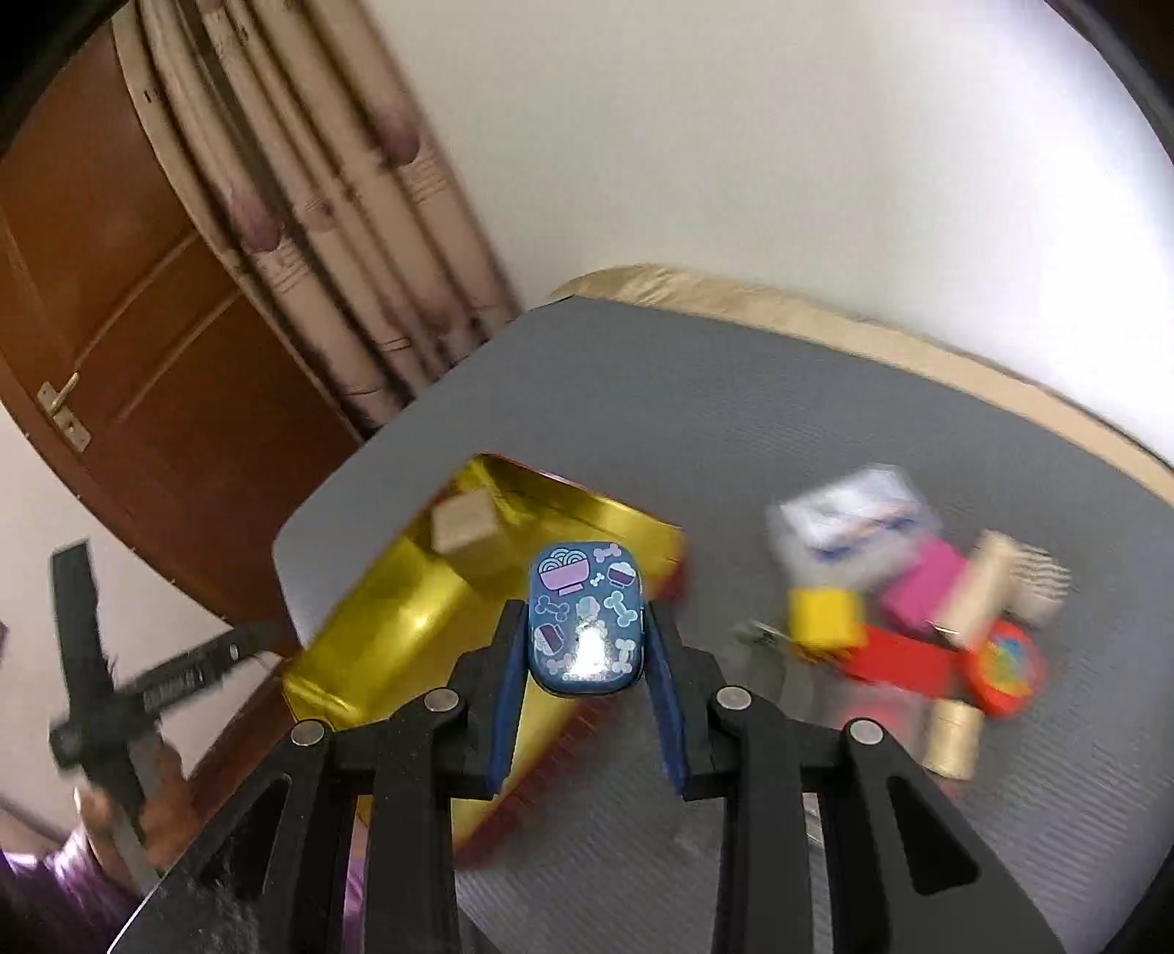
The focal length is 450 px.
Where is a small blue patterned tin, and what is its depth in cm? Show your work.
Pixel: (587, 616)
Opposite edges: (528, 619), (643, 618)
Span in pixels = sqrt((643 - 528)^2 + (619 - 618)^2) = 115 px
Actual span ≈ 2.9 cm
Depth = focal length * actual span / span in pixels = 450 * 2.9 / 115 = 11.3 cm
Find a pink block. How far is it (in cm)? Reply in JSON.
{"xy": [920, 599], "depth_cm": 19.0}
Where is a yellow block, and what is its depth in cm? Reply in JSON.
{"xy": [825, 616], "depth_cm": 19.5}
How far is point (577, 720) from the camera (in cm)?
23.0
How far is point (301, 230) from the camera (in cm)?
58.0
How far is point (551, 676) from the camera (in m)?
0.10
